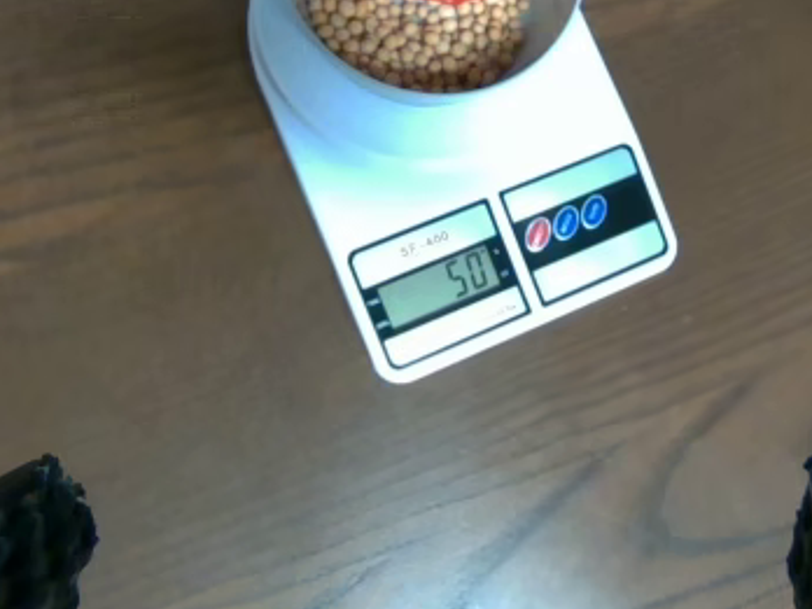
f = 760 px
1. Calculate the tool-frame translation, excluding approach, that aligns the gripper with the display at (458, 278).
0.4 centimetres to the right, 8.9 centimetres down
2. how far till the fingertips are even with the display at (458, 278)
22.7 centimetres
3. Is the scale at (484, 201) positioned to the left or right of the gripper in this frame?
right
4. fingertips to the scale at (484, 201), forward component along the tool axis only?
24.3 centimetres
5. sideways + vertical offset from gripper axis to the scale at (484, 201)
1.6 centimetres to the right, 5.9 centimetres down
